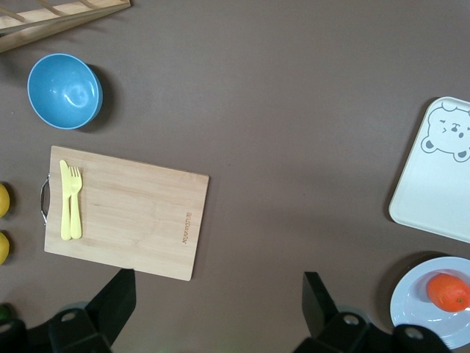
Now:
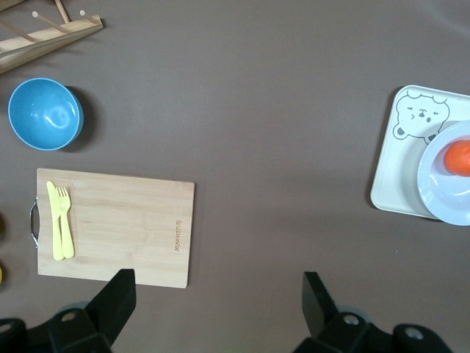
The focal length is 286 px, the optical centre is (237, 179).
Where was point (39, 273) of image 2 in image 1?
[45, 250]
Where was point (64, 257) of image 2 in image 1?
[71, 237]
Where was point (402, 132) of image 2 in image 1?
[431, 146]
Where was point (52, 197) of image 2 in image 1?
[64, 176]
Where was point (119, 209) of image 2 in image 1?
[130, 196]
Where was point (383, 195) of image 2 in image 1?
[402, 210]
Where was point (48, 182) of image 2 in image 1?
[62, 161]
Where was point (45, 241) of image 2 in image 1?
[53, 219]
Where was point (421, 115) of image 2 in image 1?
[454, 129]
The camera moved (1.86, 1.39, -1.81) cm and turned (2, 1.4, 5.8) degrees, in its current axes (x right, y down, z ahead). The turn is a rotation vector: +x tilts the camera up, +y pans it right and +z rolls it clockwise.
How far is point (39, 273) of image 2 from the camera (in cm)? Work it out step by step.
In image 1: (45, 250)
Lens distortion: small
With the camera's turn undone = (45, 250) rotated by (-2, -1.4, -5.8) degrees = (42, 282)
Shift in y = 282 - 273 = 9 px, too small to triangulate
Estimated depth: about 62.8 cm
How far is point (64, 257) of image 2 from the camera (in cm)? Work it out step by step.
In image 1: (71, 237)
Lens distortion: small
With the camera's turn undone = (71, 237) rotated by (-2, -1.4, -5.8) degrees = (67, 266)
Shift in y = 266 - 257 = 9 px, too small to triangulate
Estimated depth: about 61.7 cm
